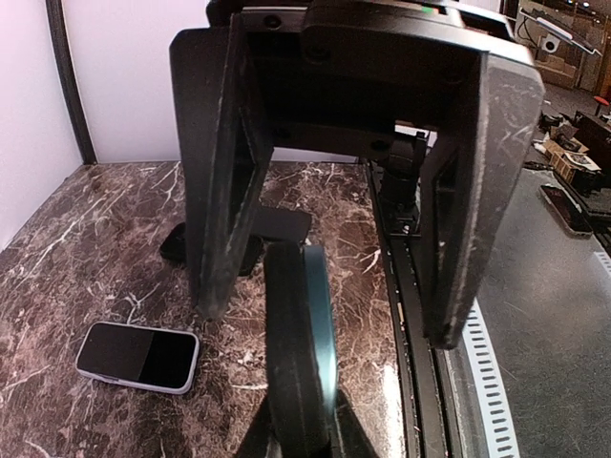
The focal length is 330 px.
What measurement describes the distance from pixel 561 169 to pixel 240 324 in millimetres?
3044

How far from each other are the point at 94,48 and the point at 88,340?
67.2cm

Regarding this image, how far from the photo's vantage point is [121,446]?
250mm

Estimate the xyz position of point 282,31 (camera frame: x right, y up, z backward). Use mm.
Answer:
(-5, 62, -89)

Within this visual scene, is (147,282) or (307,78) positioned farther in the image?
(147,282)

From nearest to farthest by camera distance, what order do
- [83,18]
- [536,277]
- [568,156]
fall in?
[536,277]
[83,18]
[568,156]

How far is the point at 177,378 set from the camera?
12.13 inches

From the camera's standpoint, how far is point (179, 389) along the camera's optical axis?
0.299m

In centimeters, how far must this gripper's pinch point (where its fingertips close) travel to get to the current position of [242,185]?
7.5

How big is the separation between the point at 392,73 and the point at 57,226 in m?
0.661

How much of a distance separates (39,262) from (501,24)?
2.117 feet

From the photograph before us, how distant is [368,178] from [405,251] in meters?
0.209

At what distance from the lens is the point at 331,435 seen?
2.53 inches

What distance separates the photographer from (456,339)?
0.073m

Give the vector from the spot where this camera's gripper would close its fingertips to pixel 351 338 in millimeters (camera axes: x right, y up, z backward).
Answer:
(60, -71, -271)

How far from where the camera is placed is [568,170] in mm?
2075

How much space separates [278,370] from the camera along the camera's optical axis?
0.062 m

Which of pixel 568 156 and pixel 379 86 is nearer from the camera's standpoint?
pixel 379 86

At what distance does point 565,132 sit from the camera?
2522 millimetres

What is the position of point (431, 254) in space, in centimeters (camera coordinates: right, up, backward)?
(4.2, -0.8, -9.8)

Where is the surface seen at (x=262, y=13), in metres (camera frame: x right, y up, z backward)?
(-0.011, 0.066, -0.085)

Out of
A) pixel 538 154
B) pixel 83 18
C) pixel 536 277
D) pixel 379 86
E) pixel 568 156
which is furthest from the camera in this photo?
pixel 538 154

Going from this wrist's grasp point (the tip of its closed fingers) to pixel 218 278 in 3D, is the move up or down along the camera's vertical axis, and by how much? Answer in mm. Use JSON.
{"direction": "up", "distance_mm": 41}

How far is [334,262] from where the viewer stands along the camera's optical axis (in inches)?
18.01

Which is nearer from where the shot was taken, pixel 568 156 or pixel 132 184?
pixel 132 184

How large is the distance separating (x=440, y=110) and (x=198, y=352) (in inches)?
13.30

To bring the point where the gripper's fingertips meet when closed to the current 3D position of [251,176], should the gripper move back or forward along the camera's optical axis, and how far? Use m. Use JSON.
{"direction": "forward", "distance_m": 0.023}
